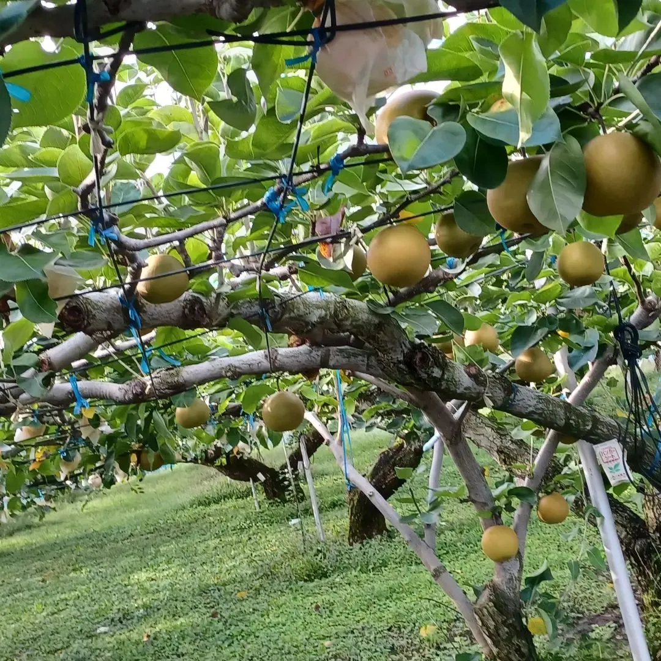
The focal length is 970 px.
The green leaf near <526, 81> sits 3.7 ft from the camera.
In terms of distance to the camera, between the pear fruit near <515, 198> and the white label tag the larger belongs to the white label tag.
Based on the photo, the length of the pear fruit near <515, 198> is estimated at 0.3 ft.
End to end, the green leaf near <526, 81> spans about 0.4 ft.
